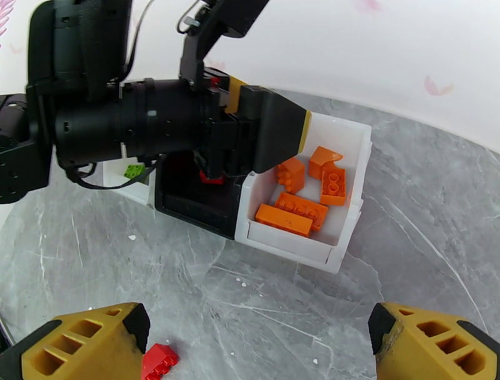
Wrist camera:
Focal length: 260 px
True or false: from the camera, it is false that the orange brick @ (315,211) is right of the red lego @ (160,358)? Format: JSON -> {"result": "false"}
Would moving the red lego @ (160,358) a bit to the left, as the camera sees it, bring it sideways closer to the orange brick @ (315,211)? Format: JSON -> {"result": "no"}
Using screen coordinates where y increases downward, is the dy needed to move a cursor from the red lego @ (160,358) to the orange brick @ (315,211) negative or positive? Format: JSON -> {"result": "negative"}
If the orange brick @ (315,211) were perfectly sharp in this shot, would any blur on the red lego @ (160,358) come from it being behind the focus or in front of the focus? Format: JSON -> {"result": "in front of the focus"}
